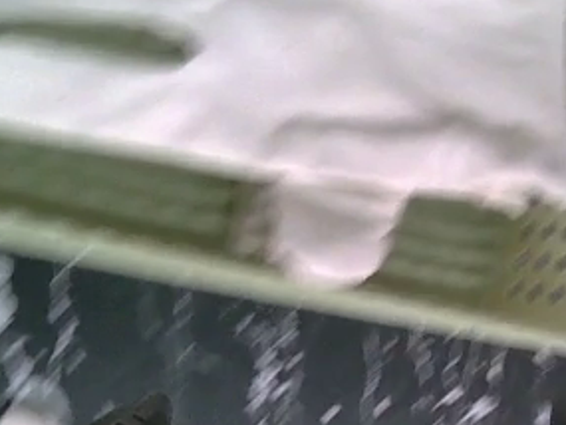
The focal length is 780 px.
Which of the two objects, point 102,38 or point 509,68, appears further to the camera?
point 509,68

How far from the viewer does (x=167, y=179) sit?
339 millimetres

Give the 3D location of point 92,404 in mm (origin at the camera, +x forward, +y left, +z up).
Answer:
(332, 80, -81)

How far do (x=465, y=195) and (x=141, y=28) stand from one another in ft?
0.489

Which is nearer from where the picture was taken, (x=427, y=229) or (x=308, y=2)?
(x=308, y=2)

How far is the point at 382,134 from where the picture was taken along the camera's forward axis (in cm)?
31.9

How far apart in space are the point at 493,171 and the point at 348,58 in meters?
0.077

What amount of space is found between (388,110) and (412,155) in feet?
0.070

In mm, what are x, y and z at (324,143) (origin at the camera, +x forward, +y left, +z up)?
(310, -17, 26)

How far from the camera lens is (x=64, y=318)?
0.330 m

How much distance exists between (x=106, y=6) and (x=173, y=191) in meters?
0.083

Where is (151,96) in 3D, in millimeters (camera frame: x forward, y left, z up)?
(289, 46, 40)

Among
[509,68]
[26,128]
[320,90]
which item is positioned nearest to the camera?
[26,128]

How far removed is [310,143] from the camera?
12.14 inches

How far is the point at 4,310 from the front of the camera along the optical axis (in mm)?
324

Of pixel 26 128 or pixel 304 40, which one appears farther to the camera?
pixel 304 40

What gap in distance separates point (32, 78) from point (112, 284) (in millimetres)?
95

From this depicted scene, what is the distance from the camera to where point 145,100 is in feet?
0.948

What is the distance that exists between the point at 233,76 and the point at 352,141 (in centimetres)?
5.3

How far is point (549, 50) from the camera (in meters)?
0.354

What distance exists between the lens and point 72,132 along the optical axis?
28.6 centimetres

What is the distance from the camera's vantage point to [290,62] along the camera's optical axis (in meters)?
0.312

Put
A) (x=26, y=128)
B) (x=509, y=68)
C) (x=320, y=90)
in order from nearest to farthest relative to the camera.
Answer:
(x=26, y=128) < (x=320, y=90) < (x=509, y=68)
